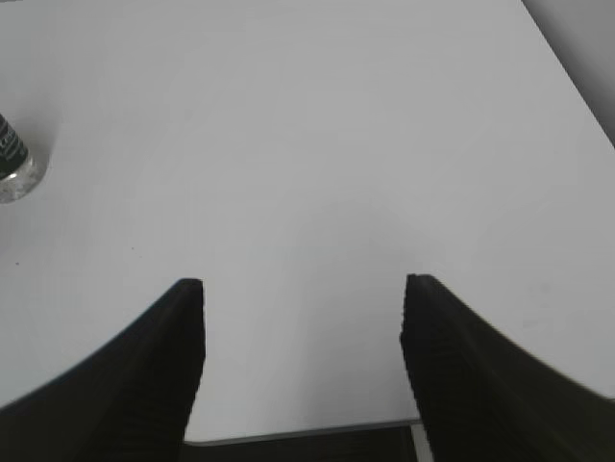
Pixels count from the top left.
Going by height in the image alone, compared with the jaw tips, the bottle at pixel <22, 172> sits higher.
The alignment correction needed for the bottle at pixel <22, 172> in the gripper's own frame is 0.25 metres to the left and 0.07 metres down.
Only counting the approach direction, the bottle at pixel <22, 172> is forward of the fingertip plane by 0.32 metres.
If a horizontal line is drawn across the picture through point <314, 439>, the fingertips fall above it.
